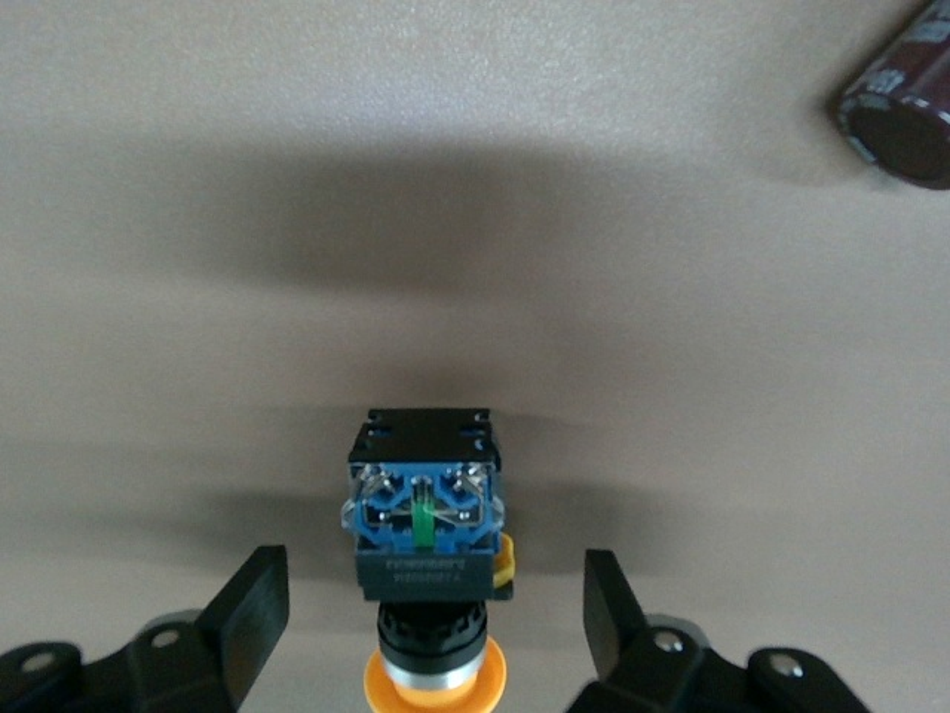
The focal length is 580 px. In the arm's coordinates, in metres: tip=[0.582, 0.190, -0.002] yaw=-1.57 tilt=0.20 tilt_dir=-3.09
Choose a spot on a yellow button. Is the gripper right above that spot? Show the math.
Yellow button: at (431, 548)
Going straight down, the gripper lands at: (441, 568)
Error right in the image: about -0.001 m
Error up in the image: about 0.025 m
Image right, in the arm's axes = (cos(yaw), sin(yaw)) = (cos(-1.57), sin(-1.57)) = (0.001, -1.000)
Image up, in the arm's axes = (-sin(yaw), cos(yaw)) = (1.000, 0.001)
Move = error right * image right + error up * image up = -0.001 * (0.001, -1.000) + 0.025 * (1.000, 0.001) = (0.025, 0.001) m
New position = tip + move = (0.582, 0.190) + (0.025, 0.001) = (0.607, 0.191) m
Length of the move = sqrt(0.025^2 + 0.001^2) = 0.025 m
Lined up (within 0.02 m)? 0.025 >= 0.02, so no
